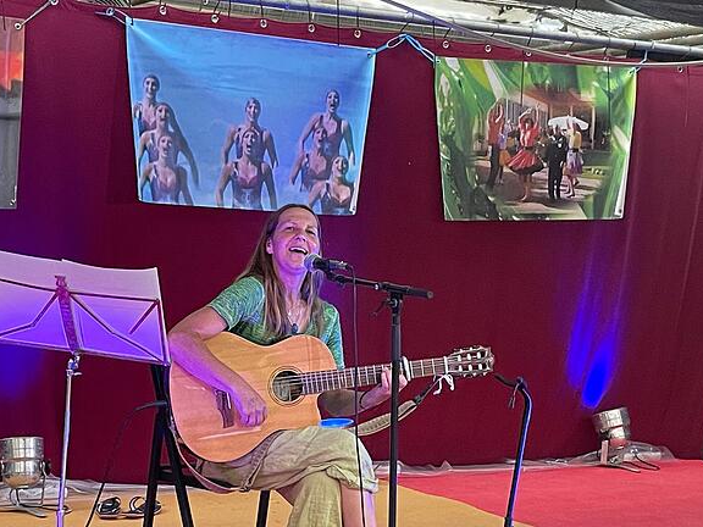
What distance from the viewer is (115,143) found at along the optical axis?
559 cm

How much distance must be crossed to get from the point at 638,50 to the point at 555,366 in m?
1.82

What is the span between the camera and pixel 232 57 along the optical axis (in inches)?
224

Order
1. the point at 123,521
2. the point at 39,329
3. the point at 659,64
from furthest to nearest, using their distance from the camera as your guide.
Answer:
the point at 659,64 > the point at 123,521 > the point at 39,329

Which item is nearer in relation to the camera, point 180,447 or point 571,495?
point 180,447

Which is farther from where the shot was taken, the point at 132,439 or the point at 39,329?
the point at 132,439

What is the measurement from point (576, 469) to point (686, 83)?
7.34ft

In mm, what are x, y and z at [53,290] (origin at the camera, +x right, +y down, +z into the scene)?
(-828, 76, 3419)

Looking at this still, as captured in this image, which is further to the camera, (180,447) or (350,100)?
(350,100)

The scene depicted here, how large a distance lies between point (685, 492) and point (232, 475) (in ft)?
9.75

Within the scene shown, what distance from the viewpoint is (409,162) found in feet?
20.6

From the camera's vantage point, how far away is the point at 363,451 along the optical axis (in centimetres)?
378

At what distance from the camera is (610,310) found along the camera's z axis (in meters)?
6.88

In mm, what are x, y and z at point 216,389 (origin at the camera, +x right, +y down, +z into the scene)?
(-433, 406, 3958)

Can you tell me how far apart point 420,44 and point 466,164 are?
0.65 metres

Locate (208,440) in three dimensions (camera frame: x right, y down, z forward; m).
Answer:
(-0.46, 0.57, 3.92)

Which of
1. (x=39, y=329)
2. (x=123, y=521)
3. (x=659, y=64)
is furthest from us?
(x=659, y=64)

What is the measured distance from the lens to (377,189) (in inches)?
245

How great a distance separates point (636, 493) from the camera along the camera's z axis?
19.6 ft

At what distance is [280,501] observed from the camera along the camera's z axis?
5605 millimetres

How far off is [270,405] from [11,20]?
7.60 feet

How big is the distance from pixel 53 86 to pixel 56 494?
180 cm

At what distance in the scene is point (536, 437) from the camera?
6761mm
